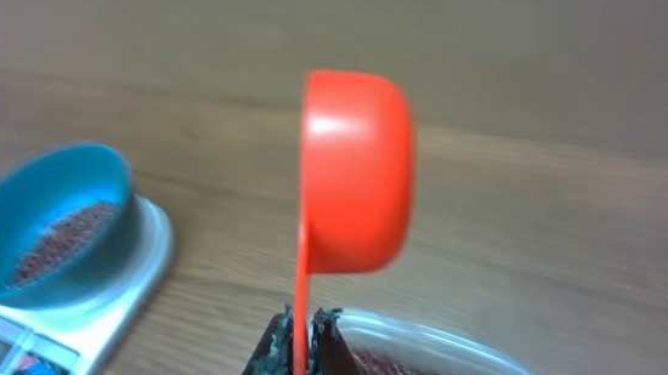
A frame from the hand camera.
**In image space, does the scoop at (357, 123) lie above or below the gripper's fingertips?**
above

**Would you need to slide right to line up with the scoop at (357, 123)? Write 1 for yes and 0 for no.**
1

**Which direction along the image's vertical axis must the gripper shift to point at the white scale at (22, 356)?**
down

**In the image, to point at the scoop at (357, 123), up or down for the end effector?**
up

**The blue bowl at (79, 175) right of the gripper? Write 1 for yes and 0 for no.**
0

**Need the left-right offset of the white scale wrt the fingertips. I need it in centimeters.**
left by 26.0 cm

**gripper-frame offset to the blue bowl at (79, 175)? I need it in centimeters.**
left by 24.8 cm, down by 8.4 cm, forward by 31.0 cm

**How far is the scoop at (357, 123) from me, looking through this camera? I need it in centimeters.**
9.4 cm

